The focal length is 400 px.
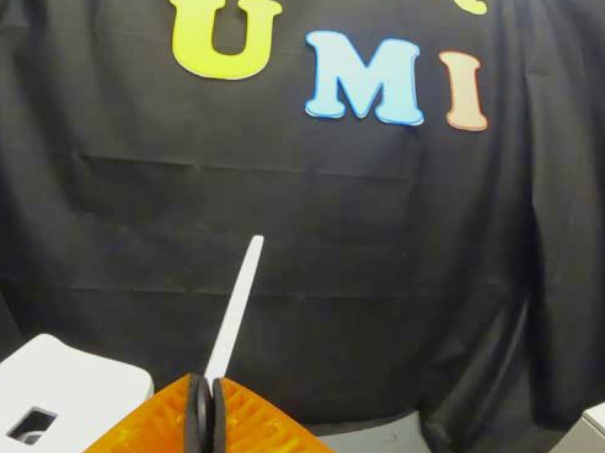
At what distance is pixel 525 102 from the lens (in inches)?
48.96

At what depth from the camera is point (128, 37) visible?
923 mm

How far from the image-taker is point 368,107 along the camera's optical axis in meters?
1.163

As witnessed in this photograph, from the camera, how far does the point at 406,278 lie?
1.281 meters

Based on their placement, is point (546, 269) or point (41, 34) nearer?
point (41, 34)

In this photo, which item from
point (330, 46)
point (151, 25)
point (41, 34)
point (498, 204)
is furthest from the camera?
point (498, 204)

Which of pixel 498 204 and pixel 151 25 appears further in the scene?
pixel 498 204

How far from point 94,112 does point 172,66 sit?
262 millimetres

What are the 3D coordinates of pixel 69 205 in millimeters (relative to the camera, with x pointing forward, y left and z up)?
(952, 620, 61)

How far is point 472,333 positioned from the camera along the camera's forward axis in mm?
1377

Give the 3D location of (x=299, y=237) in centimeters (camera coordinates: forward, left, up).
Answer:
(116.6, 0.7, -3.7)

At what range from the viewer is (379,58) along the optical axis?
1152 mm

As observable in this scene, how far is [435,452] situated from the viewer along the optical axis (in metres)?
1.257

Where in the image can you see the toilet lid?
(237, 305)

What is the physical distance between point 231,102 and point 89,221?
0.552 metres

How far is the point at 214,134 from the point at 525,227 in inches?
42.24

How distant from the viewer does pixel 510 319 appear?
50.25 inches

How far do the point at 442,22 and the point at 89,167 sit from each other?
1278 mm
